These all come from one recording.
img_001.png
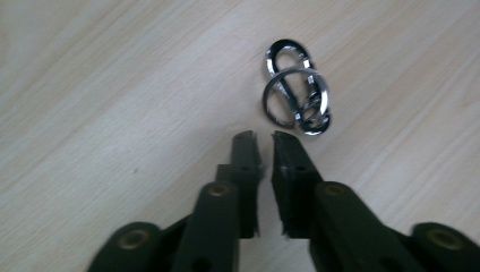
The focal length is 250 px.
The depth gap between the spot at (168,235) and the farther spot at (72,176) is 5 cm.
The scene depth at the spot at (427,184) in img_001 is 13 cm.
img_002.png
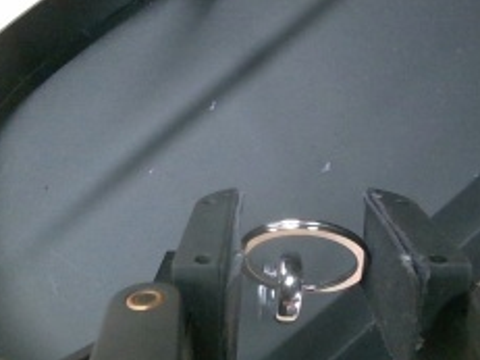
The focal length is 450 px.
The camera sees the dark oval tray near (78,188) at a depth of 17 cm.
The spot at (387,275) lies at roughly 9 cm from the camera.
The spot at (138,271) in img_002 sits 16 cm from the camera.
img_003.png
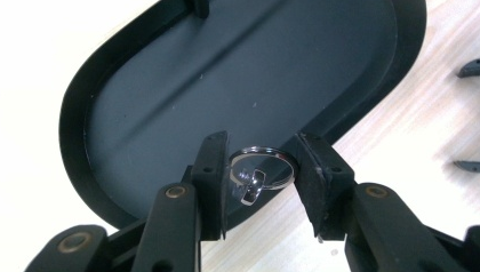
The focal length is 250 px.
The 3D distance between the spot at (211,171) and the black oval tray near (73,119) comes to 15 cm.
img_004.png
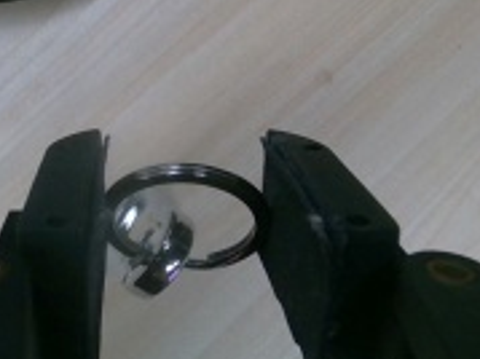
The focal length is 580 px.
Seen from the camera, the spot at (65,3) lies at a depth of 19 cm.
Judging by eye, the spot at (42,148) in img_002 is 17 cm from the camera.
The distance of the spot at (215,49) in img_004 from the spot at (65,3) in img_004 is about 5 cm.
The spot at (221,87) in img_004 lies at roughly 21 cm from the camera.
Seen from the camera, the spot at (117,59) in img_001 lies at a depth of 11 cm.
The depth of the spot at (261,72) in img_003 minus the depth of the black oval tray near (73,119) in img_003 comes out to 3 cm.
